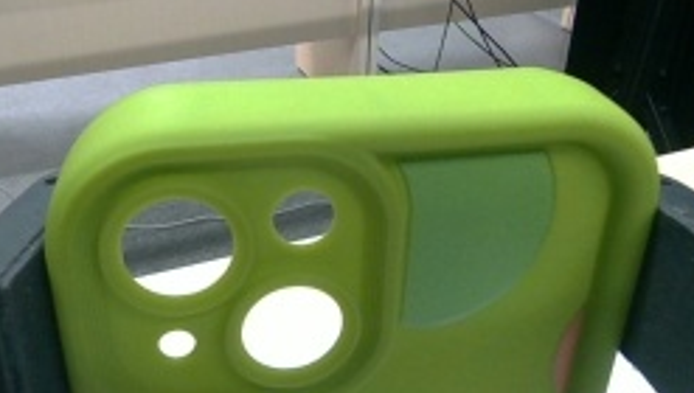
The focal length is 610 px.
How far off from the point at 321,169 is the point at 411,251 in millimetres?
17

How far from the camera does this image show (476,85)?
0.082 m

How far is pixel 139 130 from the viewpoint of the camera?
6.8 cm

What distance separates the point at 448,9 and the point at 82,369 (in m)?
1.747

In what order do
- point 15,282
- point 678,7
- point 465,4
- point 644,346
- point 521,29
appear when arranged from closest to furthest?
point 15,282
point 644,346
point 678,7
point 465,4
point 521,29

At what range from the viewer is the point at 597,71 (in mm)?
1434

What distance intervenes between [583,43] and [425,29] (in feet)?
3.455

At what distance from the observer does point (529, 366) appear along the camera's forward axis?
94mm

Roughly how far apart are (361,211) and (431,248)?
0.011 meters

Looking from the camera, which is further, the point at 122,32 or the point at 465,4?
the point at 465,4

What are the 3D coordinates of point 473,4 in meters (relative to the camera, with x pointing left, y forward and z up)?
(-0.357, 1.733, 0.549)

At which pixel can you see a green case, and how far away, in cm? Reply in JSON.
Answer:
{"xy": [363, 290], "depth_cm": 8.3}

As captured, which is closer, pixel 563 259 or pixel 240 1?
pixel 563 259

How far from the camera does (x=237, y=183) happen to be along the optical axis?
7.2 cm

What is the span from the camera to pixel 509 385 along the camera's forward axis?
3.74 inches

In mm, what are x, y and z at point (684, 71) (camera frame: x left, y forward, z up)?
(-738, 1381, 277)

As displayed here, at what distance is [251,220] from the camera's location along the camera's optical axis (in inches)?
2.95

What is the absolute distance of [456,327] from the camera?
0.088 metres
